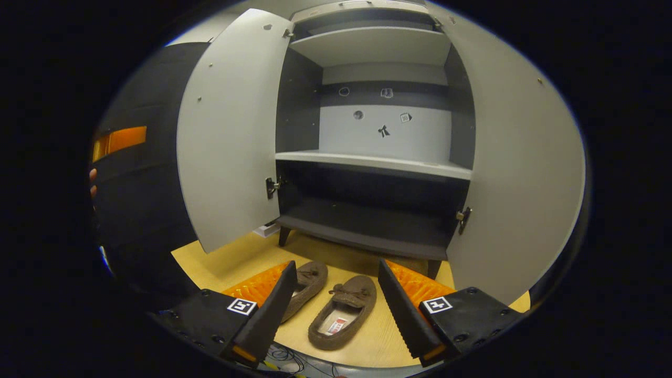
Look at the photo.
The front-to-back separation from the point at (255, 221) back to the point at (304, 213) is 4.4 inches.
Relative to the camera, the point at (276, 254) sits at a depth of 18.0 inches.
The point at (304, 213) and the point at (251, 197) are 7.1 inches apart.
